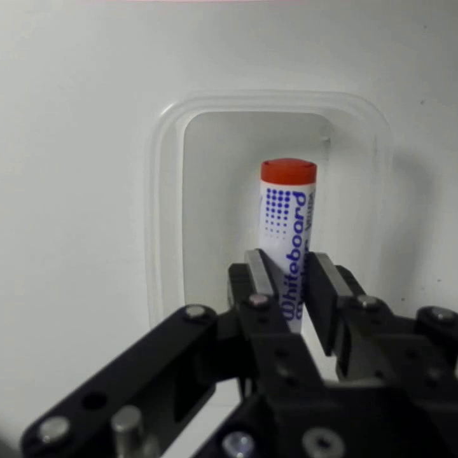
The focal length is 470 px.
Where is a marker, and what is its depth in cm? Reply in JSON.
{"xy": [287, 223], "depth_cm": 16.4}
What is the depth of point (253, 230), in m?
0.28
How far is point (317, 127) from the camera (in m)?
0.26
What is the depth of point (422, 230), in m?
0.28
